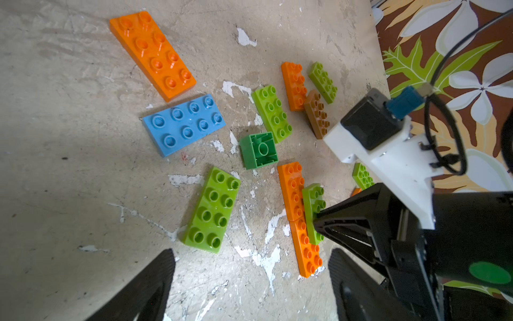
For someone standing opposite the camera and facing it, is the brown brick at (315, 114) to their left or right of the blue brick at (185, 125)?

left

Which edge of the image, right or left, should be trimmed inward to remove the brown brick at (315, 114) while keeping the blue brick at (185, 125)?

right

